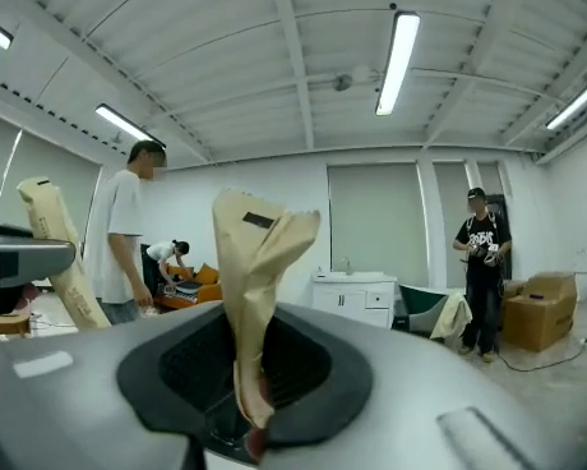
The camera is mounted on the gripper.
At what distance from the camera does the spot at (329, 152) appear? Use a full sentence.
The spot at (329, 152) has a depth from the camera of 3.08m.
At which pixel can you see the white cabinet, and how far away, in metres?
(351, 294), 2.37m
